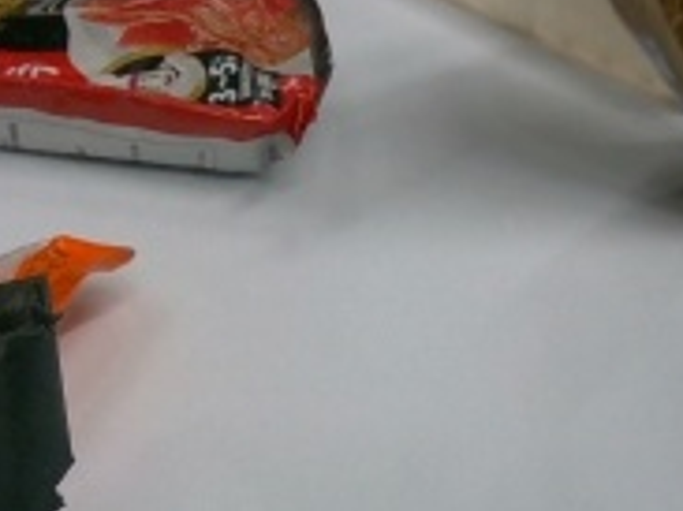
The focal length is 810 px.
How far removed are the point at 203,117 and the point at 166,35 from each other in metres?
0.049

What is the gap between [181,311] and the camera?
0.238 metres

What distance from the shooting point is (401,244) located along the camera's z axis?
0.934 ft

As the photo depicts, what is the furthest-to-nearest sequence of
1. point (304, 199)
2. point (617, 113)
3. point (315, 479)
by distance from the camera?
point (617, 113)
point (304, 199)
point (315, 479)

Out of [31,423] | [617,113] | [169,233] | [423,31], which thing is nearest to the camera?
[31,423]

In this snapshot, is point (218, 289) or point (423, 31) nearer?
point (218, 289)

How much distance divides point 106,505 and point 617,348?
16.4 cm

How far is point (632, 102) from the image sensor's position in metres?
0.425

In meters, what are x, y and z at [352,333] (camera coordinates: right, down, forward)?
(0.004, 0.024, 0.243)

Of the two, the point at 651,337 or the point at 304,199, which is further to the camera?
the point at 304,199

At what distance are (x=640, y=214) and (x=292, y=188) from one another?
14.5cm

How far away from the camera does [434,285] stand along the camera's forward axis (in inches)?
10.58

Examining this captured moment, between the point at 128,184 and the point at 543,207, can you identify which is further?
the point at 543,207

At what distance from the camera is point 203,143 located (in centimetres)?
27.8

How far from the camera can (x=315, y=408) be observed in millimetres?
217

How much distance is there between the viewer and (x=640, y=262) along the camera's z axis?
0.302 metres

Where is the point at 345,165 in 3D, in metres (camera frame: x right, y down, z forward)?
(0.002, -0.035, 0.319)

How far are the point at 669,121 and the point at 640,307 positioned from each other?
17.3 centimetres

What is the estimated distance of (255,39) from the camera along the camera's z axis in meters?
0.317

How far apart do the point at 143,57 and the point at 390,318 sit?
0.429 feet

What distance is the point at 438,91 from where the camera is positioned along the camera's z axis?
0.391 m

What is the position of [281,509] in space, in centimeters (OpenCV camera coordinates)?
(-1.4, 6.0, 19.0)

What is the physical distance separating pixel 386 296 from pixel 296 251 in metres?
0.034
